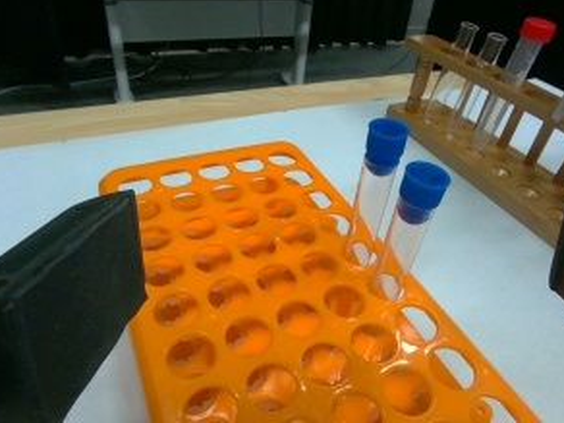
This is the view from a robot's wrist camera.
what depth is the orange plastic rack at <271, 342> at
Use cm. around 16.4 cm
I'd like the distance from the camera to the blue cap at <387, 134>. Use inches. around 6.4 in
